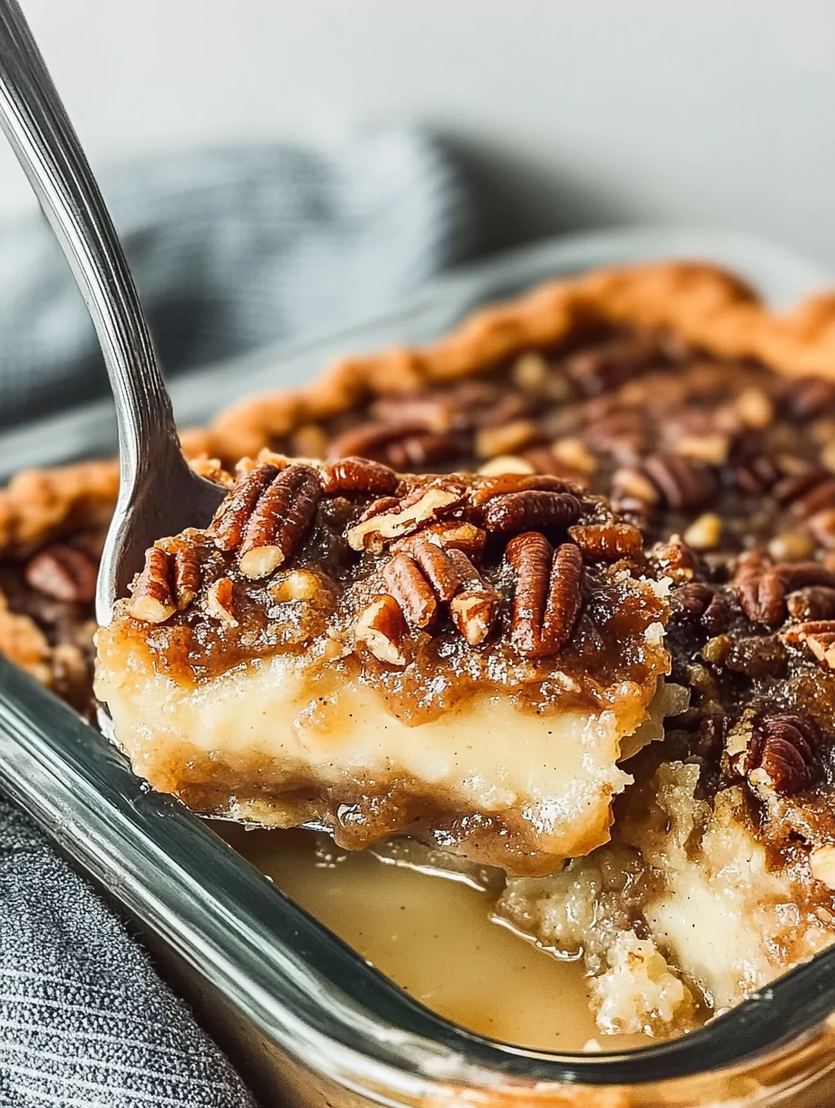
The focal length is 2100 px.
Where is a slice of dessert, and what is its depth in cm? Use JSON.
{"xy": [394, 657], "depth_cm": 35.1}
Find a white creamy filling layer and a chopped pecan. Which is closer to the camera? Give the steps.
White creamy filling layer: pixel (381, 744), depth ~ 35.5 cm
Chopped pecan: pixel (395, 444), depth ~ 48.9 cm
Depths: 35.5 < 48.9
Closer to the camera: white creamy filling layer
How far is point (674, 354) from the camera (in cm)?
55.9
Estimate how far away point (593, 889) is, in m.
0.374
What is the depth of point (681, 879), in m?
0.368
